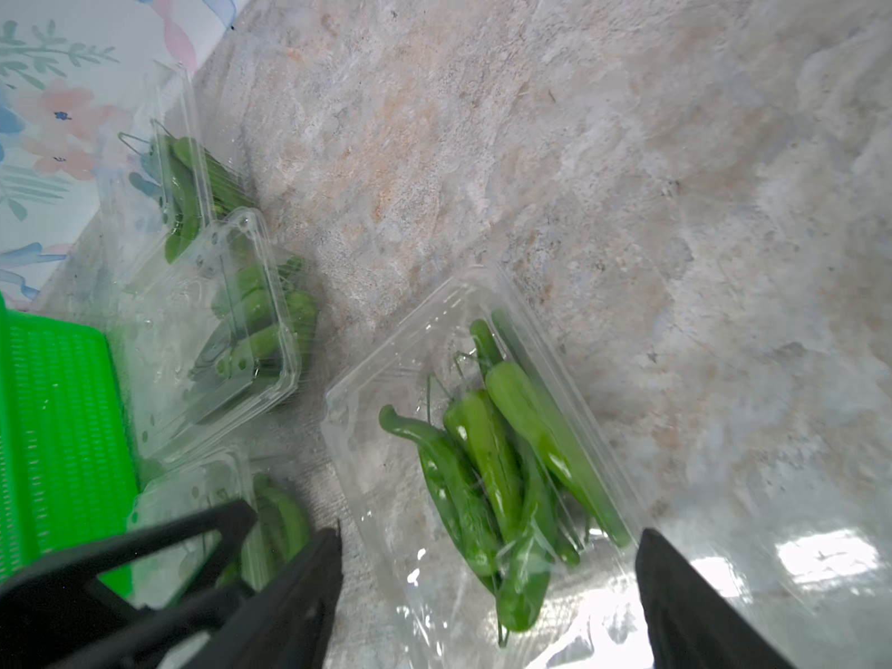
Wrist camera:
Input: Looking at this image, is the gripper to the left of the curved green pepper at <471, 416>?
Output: no
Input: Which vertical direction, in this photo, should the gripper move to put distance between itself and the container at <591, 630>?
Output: up
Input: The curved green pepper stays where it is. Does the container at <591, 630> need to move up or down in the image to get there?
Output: up
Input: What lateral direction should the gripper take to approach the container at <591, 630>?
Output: right
